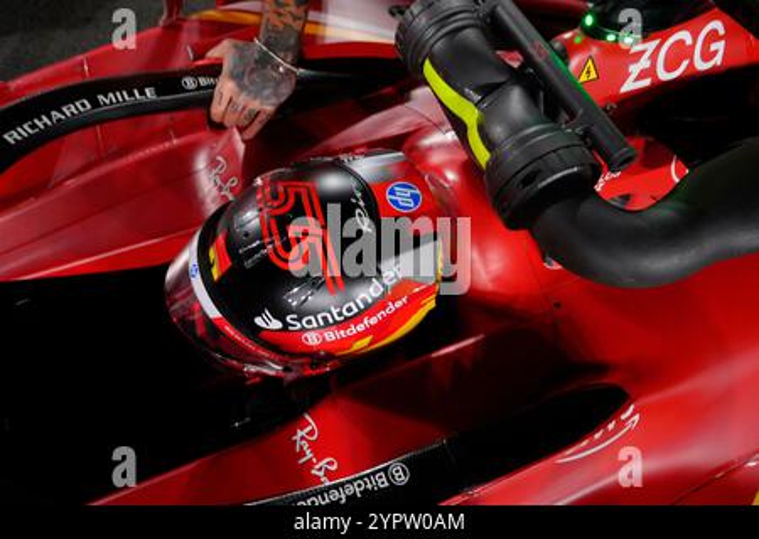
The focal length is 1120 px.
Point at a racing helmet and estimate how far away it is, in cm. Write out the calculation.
Position in the image: (311, 266)
Endpoints: (179, 327), (436, 209)
Size in pixels = √((436 - 179)² + (327 - 209)²) = 283 px
Real size ≈ 30.1 cm
Depth = focal length × real size / size in pixels = 1120 × 30.1 / 283 = 119.1 cm
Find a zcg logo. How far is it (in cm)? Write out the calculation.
Position in the image: (667, 56)
Endpoints: (623, 85), (726, 34)
Size in pixels = √((726 - 623)² + (85 - 34)²) = 115 px
Real size ≈ 14.9 cm
Depth = focal length × real size / size in pixels = 1120 × 14.9 / 115 = 145.1 cm
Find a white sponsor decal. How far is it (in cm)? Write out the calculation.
Position in the image: (343, 309)
Endpoints: (258, 325), (400, 277)
Size in pixels = √((400 - 258)² + (325 - 277)²) = 150 px
Real size ≈ 15.8 cm
Depth = focal length × real size / size in pixels = 1120 × 15.8 / 150 = 118.0 cm
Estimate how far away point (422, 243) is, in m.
1.20
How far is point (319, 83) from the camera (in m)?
1.58
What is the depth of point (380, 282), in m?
1.18
